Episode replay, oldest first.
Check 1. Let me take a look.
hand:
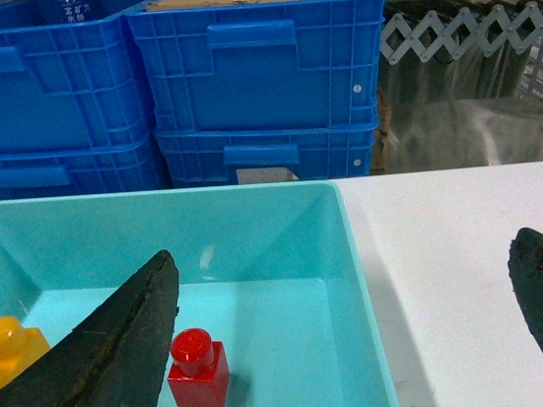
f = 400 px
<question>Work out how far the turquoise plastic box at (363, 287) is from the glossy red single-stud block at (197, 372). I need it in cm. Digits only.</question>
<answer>12.5</answer>
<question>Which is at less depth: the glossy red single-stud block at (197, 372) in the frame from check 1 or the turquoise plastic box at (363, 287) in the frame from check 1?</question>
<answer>turquoise plastic box</answer>
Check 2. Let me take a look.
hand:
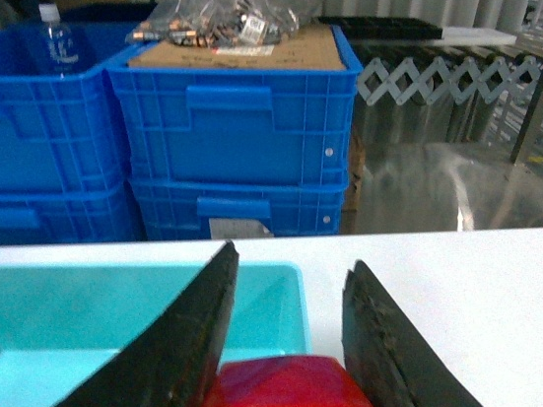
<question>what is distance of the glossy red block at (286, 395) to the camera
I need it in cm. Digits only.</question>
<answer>6.9</answer>
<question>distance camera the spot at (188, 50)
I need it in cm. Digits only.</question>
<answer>62.1</answer>
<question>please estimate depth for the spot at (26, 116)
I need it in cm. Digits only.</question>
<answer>46.6</answer>
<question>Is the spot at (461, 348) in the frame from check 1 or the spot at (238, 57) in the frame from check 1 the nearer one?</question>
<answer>spot at (461, 348) in the frame from check 1</answer>
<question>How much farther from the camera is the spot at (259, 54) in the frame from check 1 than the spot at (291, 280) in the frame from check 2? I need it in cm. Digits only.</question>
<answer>16.5</answer>
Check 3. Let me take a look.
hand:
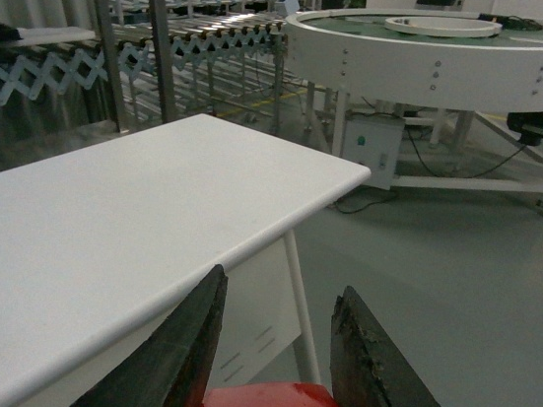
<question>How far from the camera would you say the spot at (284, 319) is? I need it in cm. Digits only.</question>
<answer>84.3</answer>
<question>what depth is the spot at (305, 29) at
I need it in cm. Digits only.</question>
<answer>184.7</answer>
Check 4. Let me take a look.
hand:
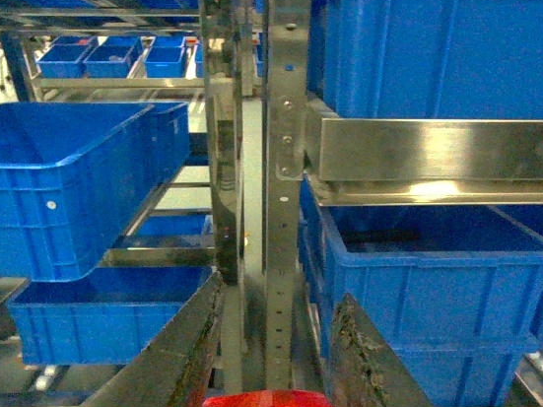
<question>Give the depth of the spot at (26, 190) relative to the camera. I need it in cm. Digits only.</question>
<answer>45.1</answer>
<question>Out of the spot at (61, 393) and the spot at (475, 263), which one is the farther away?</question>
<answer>spot at (61, 393)</answer>
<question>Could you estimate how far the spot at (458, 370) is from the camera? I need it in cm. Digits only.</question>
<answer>69.4</answer>
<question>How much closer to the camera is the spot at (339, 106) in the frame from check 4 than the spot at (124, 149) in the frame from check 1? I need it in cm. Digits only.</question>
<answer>8.3</answer>
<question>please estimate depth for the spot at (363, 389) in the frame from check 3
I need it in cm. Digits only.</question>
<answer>7.7</answer>
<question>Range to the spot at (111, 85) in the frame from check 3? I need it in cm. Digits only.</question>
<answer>155.8</answer>
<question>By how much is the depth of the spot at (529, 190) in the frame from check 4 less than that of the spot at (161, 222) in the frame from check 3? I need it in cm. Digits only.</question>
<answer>11.1</answer>
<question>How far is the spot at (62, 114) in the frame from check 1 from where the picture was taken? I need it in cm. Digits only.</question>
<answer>50.6</answer>
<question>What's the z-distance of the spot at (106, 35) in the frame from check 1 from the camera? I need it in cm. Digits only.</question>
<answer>46.6</answer>
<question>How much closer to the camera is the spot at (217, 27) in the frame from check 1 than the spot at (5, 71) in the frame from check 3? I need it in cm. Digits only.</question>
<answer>103.0</answer>
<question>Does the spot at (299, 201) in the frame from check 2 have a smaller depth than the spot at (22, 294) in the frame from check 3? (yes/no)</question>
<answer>No</answer>
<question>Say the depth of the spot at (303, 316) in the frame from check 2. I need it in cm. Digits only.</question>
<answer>27.6</answer>
